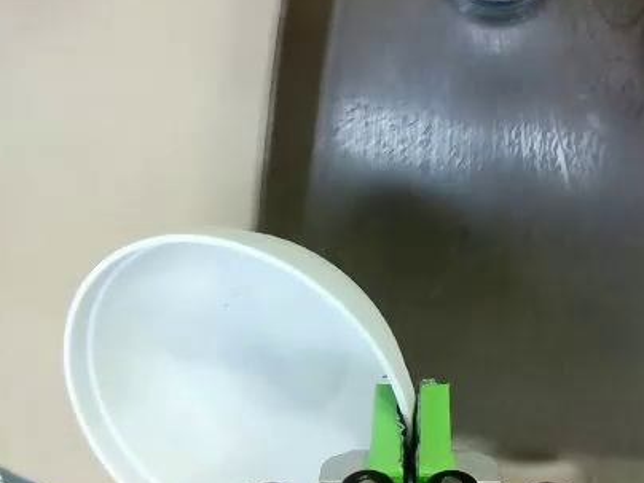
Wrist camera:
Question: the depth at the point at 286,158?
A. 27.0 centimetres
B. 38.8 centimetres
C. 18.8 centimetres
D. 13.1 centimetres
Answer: A.

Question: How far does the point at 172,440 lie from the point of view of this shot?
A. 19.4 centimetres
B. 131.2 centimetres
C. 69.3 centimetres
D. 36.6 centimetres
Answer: A.

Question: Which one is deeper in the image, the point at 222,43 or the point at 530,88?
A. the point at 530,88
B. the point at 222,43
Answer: B.

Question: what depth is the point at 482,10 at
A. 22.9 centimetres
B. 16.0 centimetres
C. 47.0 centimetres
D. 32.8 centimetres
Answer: A.

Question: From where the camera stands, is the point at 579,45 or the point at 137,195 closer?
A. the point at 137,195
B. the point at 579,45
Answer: B.

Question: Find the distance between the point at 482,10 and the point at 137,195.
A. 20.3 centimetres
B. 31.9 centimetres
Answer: A.

